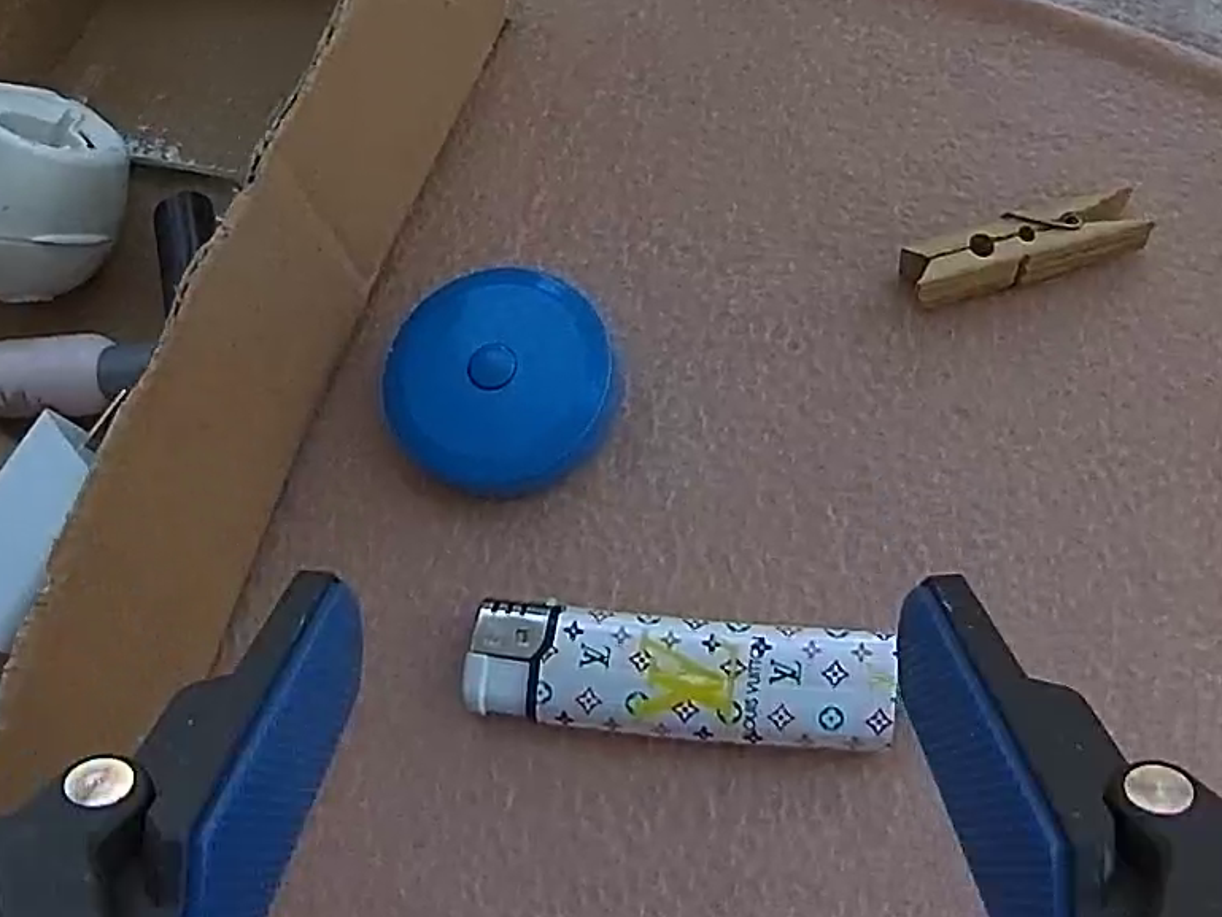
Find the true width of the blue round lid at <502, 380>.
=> 1.9 in
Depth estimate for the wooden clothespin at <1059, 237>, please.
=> 7.8 in
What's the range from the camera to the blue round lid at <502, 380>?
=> 7.9 in
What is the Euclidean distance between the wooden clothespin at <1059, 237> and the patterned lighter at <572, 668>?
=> 5.3 in
